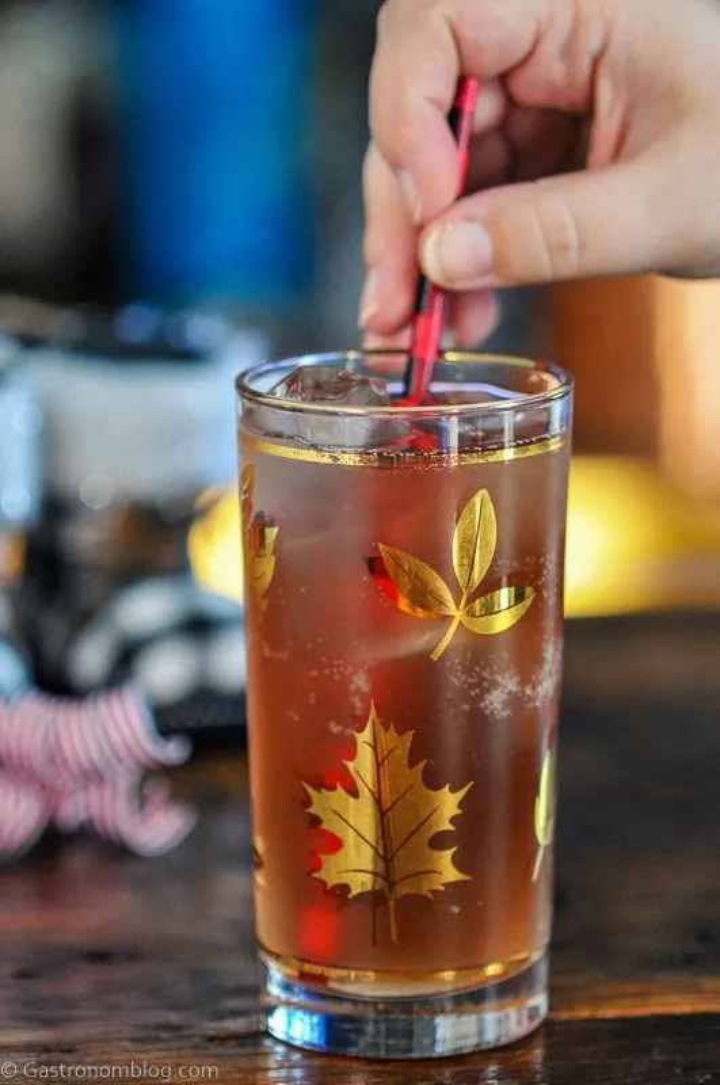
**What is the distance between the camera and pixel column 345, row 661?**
About 0.455 metres.

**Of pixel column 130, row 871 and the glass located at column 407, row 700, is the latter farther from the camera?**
No.

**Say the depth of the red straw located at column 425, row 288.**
About 0.515 metres.

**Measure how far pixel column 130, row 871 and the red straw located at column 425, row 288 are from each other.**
About 0.153 metres.

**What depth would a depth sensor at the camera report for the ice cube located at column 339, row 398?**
About 0.469 metres.

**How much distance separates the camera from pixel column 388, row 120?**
About 0.522 metres.

